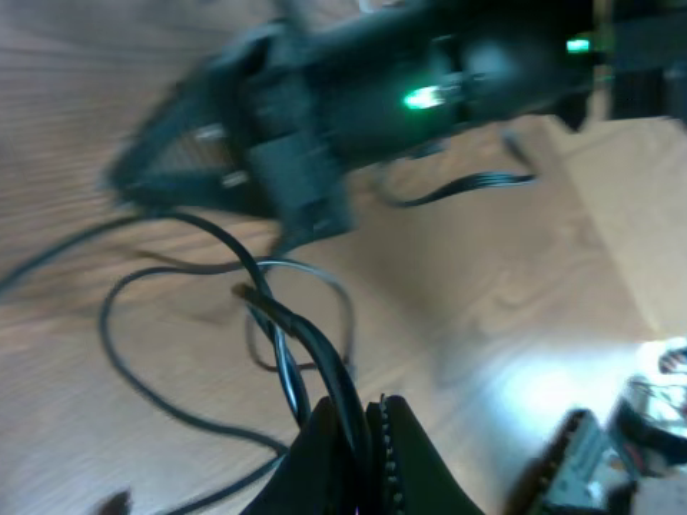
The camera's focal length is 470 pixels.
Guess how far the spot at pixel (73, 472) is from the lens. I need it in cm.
30.0 centimetres

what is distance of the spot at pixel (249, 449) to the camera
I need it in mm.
369 millimetres

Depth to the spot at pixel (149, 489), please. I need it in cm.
32.1 centimetres

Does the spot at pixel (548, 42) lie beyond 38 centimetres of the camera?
no

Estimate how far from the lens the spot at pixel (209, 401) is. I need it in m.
0.363 metres

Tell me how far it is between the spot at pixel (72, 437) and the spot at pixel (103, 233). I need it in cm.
14.4 centimetres

